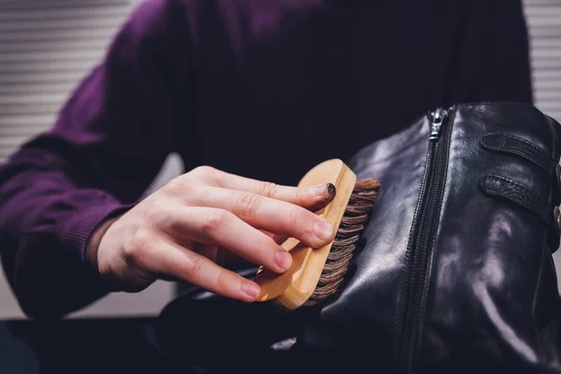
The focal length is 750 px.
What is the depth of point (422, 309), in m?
0.46
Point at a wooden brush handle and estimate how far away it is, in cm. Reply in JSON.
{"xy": [301, 252], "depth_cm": 49.9}
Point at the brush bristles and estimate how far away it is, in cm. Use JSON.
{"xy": [346, 239], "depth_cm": 53.0}
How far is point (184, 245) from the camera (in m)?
0.54
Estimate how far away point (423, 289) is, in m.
0.47
